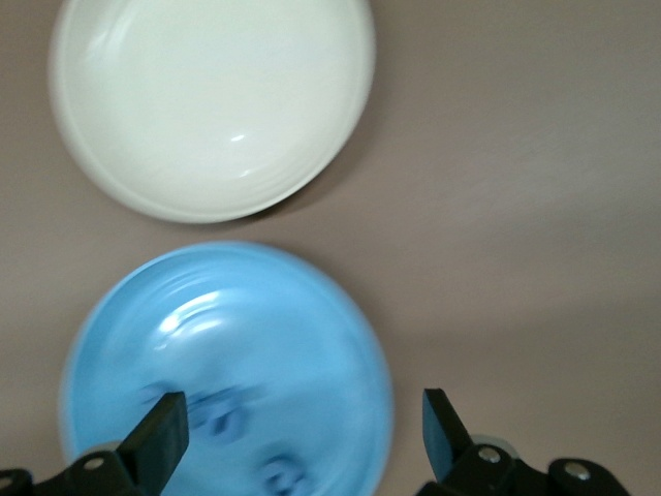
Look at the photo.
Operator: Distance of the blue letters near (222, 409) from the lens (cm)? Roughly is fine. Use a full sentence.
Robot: The distance between the lens and the blue letters near (222, 409) is 26 cm.
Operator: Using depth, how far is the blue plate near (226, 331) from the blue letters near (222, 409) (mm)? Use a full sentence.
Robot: The actual distance between the blue plate near (226, 331) and the blue letters near (222, 409) is close to 52 mm.
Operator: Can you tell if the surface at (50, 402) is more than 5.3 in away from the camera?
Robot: Yes
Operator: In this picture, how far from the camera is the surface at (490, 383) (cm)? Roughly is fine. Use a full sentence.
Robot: The camera is separated from the surface at (490, 383) by 25 cm.
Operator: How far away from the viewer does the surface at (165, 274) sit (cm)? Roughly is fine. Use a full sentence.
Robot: Along the camera's viewing axis, the surface at (165, 274) is 25 cm out.
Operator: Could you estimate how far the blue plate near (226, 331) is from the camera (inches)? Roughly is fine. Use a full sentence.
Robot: From where the picture was taken, the blue plate near (226, 331) is about 10 in away.
